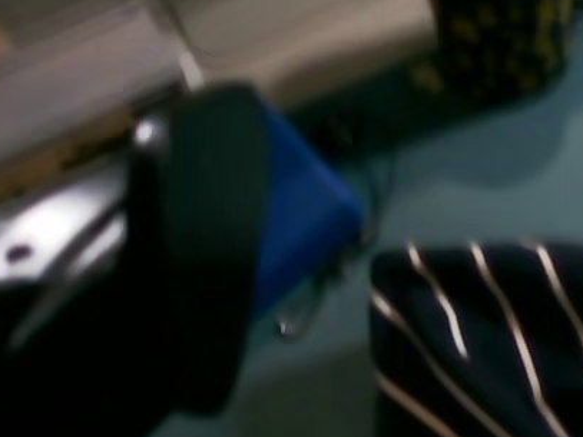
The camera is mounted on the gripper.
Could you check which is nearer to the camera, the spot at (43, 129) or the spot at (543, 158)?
the spot at (543, 158)
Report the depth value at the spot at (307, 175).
approx. 416 mm
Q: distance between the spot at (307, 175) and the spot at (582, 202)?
approx. 147 mm
